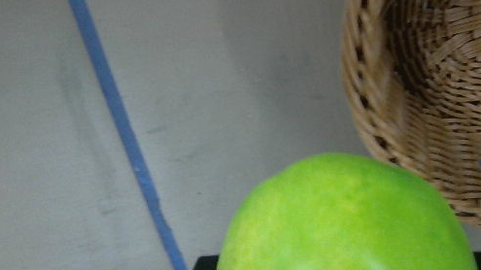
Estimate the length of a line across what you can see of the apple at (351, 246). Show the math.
Real size ≈ 6.7 cm
Edge pixels: (223, 246), (469, 246)
Size in pixels = 469 − 223 = 246 px
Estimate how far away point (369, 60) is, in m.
0.228
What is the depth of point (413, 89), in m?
0.300
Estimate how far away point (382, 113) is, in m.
0.239
